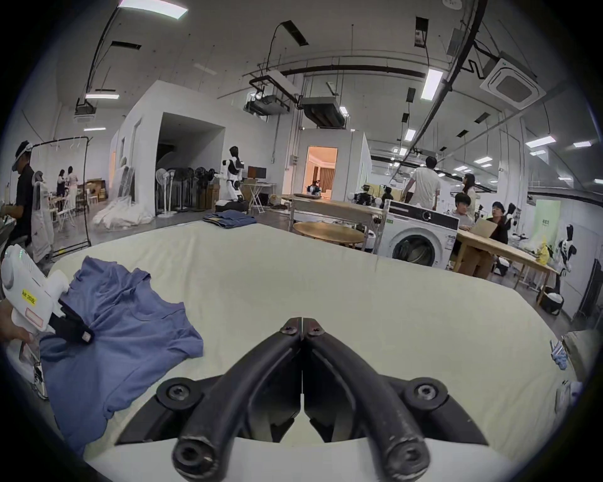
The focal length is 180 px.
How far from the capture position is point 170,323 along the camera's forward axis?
25.5 centimetres

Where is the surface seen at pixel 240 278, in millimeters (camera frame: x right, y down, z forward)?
(-167, 101, 463)

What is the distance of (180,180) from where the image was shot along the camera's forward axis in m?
3.54

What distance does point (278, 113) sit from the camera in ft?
16.92

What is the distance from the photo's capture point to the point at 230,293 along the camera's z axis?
39.1 cm

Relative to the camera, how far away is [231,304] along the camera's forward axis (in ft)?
1.17

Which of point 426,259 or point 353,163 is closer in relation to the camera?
point 426,259

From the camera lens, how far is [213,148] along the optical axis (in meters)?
4.31

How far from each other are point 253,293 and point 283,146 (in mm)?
6302

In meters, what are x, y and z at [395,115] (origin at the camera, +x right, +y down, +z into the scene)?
(4.361, -5.803, 6.186)

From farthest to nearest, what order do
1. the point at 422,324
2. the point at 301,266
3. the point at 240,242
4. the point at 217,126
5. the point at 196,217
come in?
the point at 217,126 > the point at 196,217 > the point at 240,242 > the point at 301,266 > the point at 422,324

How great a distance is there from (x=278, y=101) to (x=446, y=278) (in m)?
6.45

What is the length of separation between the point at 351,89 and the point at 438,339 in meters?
7.96

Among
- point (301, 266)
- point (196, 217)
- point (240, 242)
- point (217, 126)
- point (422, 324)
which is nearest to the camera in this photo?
point (422, 324)

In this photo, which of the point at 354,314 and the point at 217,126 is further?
the point at 217,126

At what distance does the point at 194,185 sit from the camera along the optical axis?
13.580 feet

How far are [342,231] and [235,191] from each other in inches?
106.23

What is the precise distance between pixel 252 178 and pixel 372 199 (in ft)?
12.50

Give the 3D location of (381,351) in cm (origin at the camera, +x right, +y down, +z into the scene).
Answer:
(15.0, 20.8, 27.3)

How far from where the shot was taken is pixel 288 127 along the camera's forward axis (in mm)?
5427

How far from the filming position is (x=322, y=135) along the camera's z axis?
5.71 m

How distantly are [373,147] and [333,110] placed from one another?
3746mm

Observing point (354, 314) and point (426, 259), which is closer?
point (354, 314)
